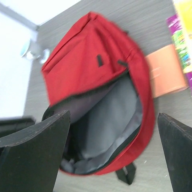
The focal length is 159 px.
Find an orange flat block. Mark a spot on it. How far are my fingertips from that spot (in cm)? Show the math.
Where the fingertips would meet: pixel (113, 116), depth ≈ 14.9 cm
Orange flat block: pixel (166, 70), depth ≈ 33.6 cm
Ahead = object depth - fingertip depth = 33.6 - 14.9 = 18.7 cm
Right of the fingertips ≈ 10.9 cm
Down from the fingertips ≈ -7.3 cm
Distance = sqrt(ahead^2 + right^2 + down^2) = sqrt(18.7^2 + 10.9^2 + (-7.3)^2) = 22.8 cm
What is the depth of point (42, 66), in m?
0.52
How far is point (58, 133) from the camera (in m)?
0.12
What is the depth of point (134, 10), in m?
0.45
